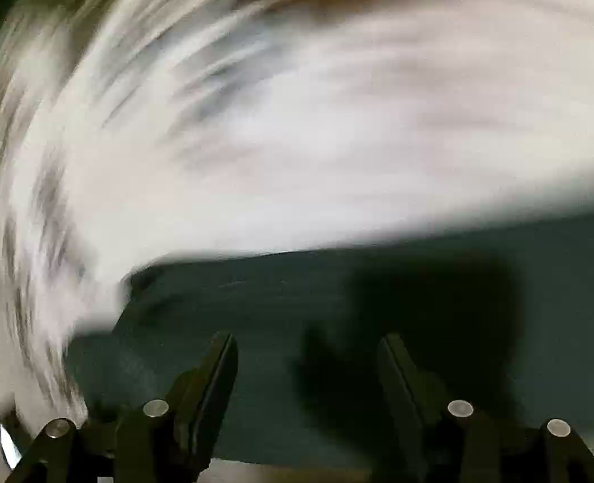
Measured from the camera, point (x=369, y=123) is 21.8 cm away.
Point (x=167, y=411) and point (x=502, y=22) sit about 26.0 cm from each other.
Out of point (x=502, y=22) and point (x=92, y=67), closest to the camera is point (x=502, y=22).
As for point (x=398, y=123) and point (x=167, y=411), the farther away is point (x=398, y=123).
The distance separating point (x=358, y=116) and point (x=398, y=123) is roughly 2.8 cm.
